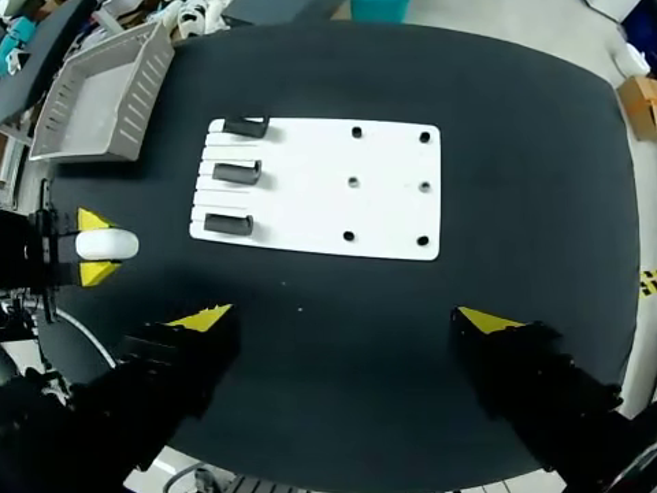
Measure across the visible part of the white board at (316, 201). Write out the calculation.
Actual size ≈ 15.7 cm
Edge pixels: (313, 250), (322, 119)
Apparent size = √((322 - 313)² + (250 - 119)²) = 131 px
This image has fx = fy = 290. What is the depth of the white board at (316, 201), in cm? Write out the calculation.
Distance = focal length · actual size / apparent size = 290 · 15.7 / 131 = 34.8 cm
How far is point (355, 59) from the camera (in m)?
0.367
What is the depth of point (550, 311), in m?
0.285
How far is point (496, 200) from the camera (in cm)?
31.7
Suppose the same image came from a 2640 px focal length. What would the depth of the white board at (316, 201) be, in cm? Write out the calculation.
Distance = focal length · actual size / apparent size = 2640 · 15.7 / 131 = 316.4 cm
